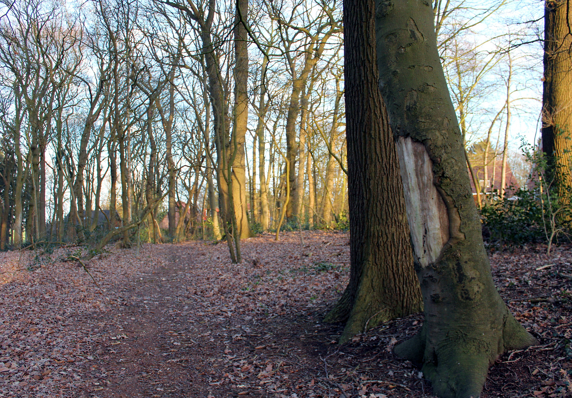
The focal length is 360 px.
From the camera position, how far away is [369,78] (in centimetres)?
404

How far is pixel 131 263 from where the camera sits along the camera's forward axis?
1086 centimetres

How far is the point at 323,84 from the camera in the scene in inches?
486

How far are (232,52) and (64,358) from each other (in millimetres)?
8817

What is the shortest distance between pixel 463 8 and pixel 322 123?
19.0 feet

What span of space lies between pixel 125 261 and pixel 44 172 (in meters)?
12.8

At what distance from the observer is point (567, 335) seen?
2.96m

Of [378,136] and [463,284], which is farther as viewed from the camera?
[378,136]

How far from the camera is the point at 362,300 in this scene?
4.09m

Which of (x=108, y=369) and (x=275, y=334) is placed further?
(x=275, y=334)

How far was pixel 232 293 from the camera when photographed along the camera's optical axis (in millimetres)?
6754

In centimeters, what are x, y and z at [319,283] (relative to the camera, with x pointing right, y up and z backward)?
(59, -150, -646)

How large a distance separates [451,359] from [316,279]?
13.2 feet

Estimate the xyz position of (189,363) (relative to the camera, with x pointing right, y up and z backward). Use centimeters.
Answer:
(-102, -175, -387)

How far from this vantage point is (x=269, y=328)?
186 inches

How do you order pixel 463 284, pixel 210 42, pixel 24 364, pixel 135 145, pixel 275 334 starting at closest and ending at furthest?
pixel 463 284 → pixel 24 364 → pixel 275 334 → pixel 210 42 → pixel 135 145

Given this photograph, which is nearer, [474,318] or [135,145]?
[474,318]

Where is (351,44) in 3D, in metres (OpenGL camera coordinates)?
(0.74, 1.77, -4.16)

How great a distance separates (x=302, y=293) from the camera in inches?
235

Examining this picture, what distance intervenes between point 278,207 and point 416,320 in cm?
2645

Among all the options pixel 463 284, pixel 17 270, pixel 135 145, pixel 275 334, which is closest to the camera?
pixel 463 284

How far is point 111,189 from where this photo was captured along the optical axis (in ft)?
48.9

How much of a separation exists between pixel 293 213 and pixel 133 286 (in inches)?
443
